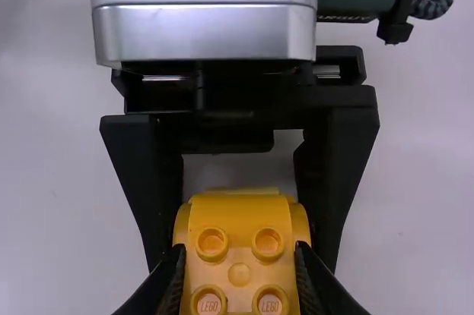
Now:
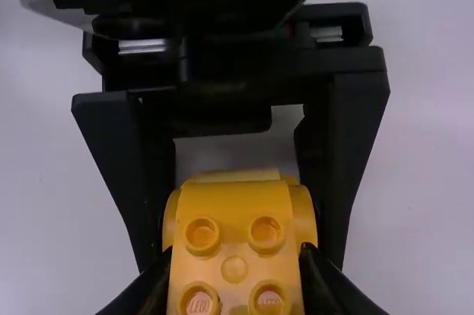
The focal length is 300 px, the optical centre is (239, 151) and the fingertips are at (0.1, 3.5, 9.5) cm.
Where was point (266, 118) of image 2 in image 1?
[269, 141]
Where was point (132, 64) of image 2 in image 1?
[151, 89]
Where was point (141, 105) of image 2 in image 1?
[158, 125]
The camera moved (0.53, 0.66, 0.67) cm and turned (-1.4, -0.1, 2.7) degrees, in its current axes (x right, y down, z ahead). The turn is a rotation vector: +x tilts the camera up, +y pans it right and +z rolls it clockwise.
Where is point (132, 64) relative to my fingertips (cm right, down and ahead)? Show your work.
Match in image 1: (151, 89)
Lens distortion: small
With the camera's turn undone = (151, 89) rotated by (1.4, 0.1, -2.7) degrees = (148, 86)
Parallax in y = 86 − 64 = 22 px
Pixels from centre = 86 − 151 = -65 px
Depth = (focal length × move down − pixels from centre × move ahead) ÷ parallax = (300 × 0.66 − (-65) × 0.67) ÷ 22 = (198 − (-43.55)) ÷ 22 = 241.55 ÷ 22 = 11.0 cm
Right of the camera = (x − centre x) × depth ÷ focal length = (132 − 239) × 11.0 ÷ 300 = -3.9 cm
Down from the camera = (y − centre y) × depth ÷ focal length = (64 − 151) × 11.0 ÷ 300 = -3.2 cm
Offset = (right, down, depth) − fingertips = (-3.9, -3.2, 11.0) − (0.1, 3.5, 9.5) = (-4.0, -6.7, 1.5) cm
Between the fingers? no
